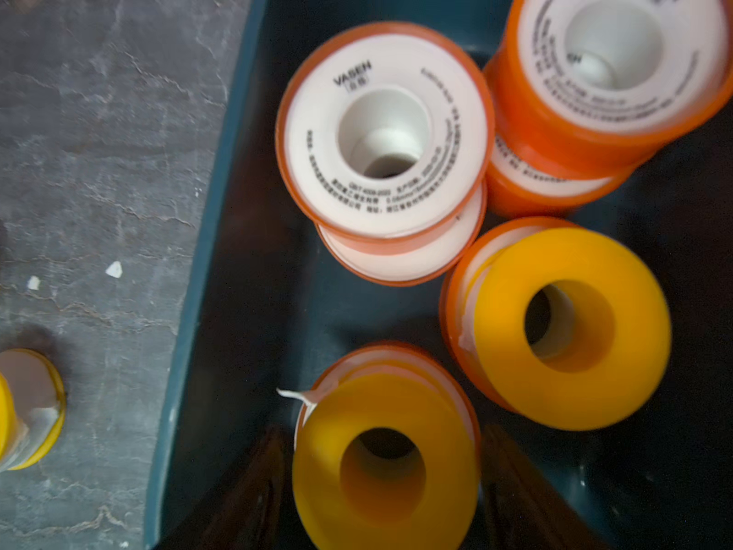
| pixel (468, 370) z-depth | 11 centimetres |
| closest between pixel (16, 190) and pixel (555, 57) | pixel (555, 57) |
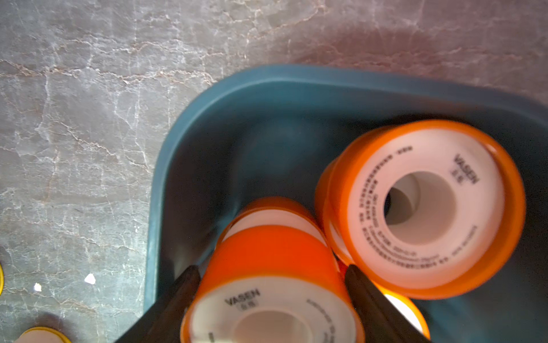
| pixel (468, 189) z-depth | 8 centimetres |
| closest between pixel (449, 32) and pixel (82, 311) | pixel (449, 32) |
